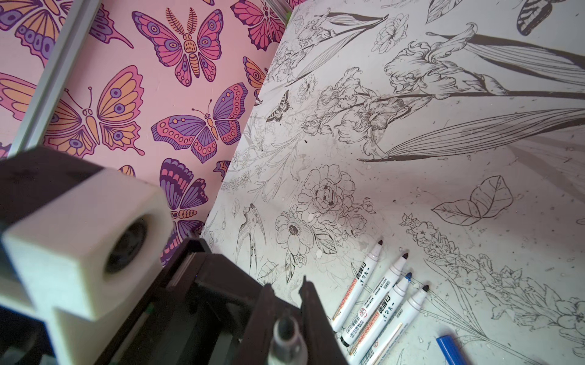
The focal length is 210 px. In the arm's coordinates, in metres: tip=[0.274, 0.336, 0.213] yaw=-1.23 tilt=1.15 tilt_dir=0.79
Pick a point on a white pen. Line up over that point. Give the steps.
White pen: at (368, 265)
Where the gripper would land: (284, 295)
Offset right in the image ≈ -0.036 m (measured parallel to the ground, though from here the point appears right of the landing spot)
Offset up in the image ≈ 0.031 m
Image right, in the arm's axes = (cos(yaw), sin(yaw)) = (cos(-1.23), sin(-1.23)) = (0.334, -0.942)
Image up, in the arm's axes = (-sin(yaw), cos(yaw)) = (0.942, 0.334)
Move = offset right * image right + offset up * image up = -0.036 * (0.334, -0.942) + 0.031 * (0.942, 0.334) = (0.017, 0.044) m
New position = tip + move = (0.274, 0.336) + (0.017, 0.044) = (0.291, 0.380) m
Distance to move = sqrt(0.017^2 + 0.044^2) = 0.047 m
Lined up already (within 0.02 m)? 0.047 >= 0.02, so no
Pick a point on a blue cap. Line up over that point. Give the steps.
Blue cap: at (449, 349)
Where the gripper would land: (284, 295)
Offset right in the image ≈ 0.022 m
Offset up in the image ≈ -0.040 m
Image right, in the arm's axes = (cos(yaw), sin(yaw)) = (cos(-1.23), sin(-1.23)) = (0.334, -0.942)
Image up, in the arm's axes = (-sin(yaw), cos(yaw)) = (0.942, 0.334)
Move = offset right * image right + offset up * image up = 0.022 * (0.334, -0.942) + (-0.040) * (0.942, 0.334) = (-0.030, -0.034) m
New position = tip + move = (0.274, 0.336) + (-0.030, -0.034) = (0.244, 0.302) m
Distance to move = sqrt((-0.030)^2 + (-0.034)^2) = 0.045 m
Lined up already (within 0.02 m)? 0.045 >= 0.02, so no
